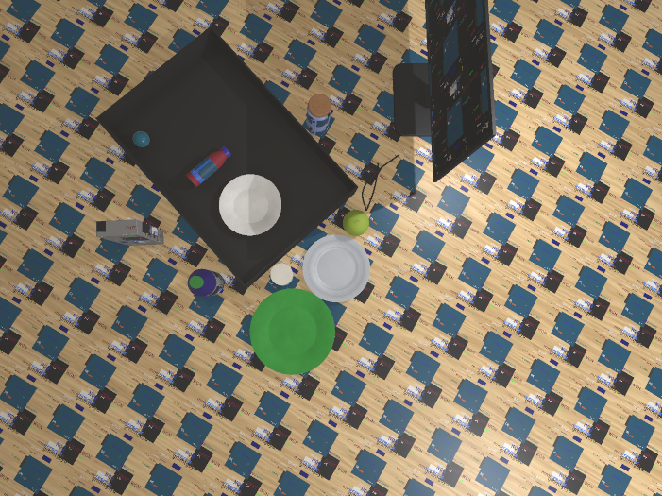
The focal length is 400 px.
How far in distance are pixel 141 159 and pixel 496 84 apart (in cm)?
105.7

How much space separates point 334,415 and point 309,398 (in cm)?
8.3

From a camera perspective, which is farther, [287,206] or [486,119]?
[287,206]

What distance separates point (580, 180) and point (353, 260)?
70.8 centimetres

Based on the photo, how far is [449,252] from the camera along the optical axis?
114.6 centimetres

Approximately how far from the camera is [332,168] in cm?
111.6

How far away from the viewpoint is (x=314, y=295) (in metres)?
1.08

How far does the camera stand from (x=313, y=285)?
1.09m

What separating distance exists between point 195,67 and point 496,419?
51.26 inches

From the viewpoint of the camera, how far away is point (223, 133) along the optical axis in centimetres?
112.7

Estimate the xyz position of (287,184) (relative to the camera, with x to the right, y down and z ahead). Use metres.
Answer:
(-0.125, -0.179, 1.126)

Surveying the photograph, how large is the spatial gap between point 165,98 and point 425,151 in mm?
763

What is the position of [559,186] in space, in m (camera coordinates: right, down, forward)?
(0.663, -0.178, 1.194)

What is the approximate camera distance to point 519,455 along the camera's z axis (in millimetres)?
1101

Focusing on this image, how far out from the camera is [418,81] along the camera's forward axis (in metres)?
1.18

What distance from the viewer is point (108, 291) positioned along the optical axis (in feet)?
3.47

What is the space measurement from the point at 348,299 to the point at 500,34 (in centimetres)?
91.9

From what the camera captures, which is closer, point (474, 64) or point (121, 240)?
point (474, 64)

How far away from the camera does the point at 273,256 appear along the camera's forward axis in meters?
1.10

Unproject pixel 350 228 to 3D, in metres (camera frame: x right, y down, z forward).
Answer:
(0.051, -0.053, 1.071)

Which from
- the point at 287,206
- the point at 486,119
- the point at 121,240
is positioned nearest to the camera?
the point at 486,119

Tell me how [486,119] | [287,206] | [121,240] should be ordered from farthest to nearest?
[287,206] → [121,240] → [486,119]
